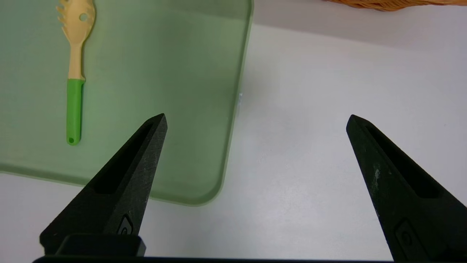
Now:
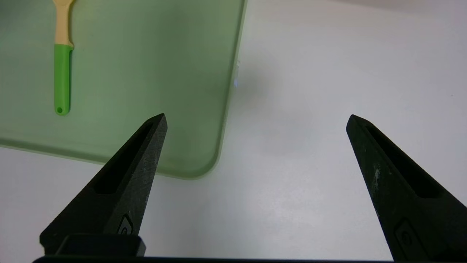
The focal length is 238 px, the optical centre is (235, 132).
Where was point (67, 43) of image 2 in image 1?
[79, 77]
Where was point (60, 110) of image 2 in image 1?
[71, 140]
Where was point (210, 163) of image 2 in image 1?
[215, 190]
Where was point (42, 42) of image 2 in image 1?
[56, 76]
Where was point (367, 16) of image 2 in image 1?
[363, 49]
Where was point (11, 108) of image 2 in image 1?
[26, 138]
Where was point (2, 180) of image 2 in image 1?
[15, 207]
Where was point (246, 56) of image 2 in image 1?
[249, 87]
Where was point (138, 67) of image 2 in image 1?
[146, 99]
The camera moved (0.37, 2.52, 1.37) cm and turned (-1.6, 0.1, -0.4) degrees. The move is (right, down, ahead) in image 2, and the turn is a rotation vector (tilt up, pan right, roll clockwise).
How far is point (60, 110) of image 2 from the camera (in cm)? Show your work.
Same point in image 1: (71, 140)
Lens distortion: small
Corrected for the turn = (71, 140) rotated by (1.6, -0.1, 0.4) degrees = (70, 132)
Shift in y = 132 − 110 = 22 px
Pixels from centre = 132 − 132 = 0 px
Depth = (focal length × move down − pixels from centre × move ahead) ÷ shift = (238 × 2.52 − 0 × 1.37) ÷ 22 = (599.76 − 0) ÷ 22 = 599.76 ÷ 22 = 27.3 cm
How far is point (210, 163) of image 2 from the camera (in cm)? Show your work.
Same point in image 1: (215, 190)
Lens distortion: small
Corrected for the turn = (215, 190) rotated by (1.6, -0.1, 0.4) degrees = (214, 183)
Shift in y = 183 − 163 = 20 px
Pixels from centre = 183 − 132 = 51 px
Depth = (focal length × move down − pixels from centre × move ahead) ÷ shift = (238 × 2.52 − 51 × 1.37) ÷ 20 = (599.76 − 69.87) ÷ 20 = 529.89 ÷ 20 = 26.5 cm
